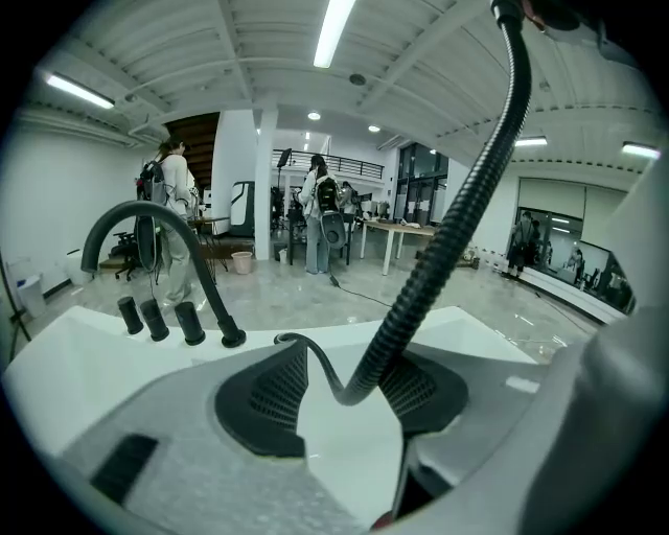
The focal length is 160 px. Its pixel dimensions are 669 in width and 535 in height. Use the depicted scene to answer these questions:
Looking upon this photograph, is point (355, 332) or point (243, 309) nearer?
point (355, 332)

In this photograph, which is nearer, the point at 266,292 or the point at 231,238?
the point at 266,292

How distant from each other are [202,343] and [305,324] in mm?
1006

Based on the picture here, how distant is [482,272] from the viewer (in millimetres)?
3183

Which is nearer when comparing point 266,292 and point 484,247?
point 266,292

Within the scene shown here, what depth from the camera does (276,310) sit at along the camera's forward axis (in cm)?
132.6

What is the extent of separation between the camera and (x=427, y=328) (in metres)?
0.39

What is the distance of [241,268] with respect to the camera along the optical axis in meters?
1.87

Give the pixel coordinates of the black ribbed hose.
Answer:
(450, 230)

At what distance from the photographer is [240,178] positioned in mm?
2627

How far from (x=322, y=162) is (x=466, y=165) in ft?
13.24

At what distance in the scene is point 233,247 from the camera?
2341mm

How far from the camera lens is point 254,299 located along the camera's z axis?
4.711ft

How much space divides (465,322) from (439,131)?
391.8 centimetres

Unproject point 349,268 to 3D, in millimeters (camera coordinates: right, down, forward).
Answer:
(166, 50, 2535)

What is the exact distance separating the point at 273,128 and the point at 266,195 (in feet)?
3.70

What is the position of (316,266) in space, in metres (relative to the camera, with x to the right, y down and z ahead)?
(-0.324, 0.029, 2.190)

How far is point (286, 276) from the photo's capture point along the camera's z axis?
2.00 meters
